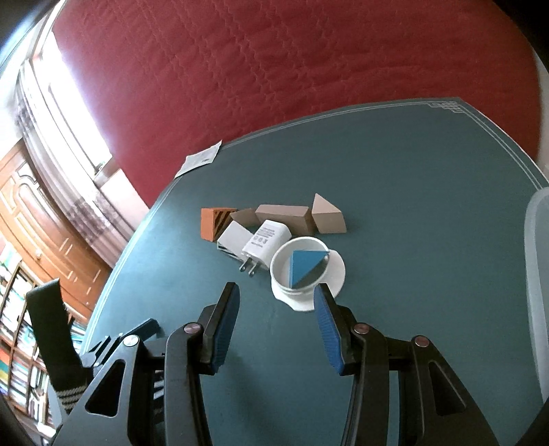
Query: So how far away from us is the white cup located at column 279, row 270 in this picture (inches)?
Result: 6.7in
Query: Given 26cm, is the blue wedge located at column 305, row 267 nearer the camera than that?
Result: Yes
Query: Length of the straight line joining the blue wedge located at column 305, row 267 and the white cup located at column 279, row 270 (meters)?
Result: 0.032m
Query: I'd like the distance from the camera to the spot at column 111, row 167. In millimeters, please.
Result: 1249mm
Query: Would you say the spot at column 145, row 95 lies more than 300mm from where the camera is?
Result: Yes
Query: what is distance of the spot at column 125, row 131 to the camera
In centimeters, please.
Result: 58.9cm
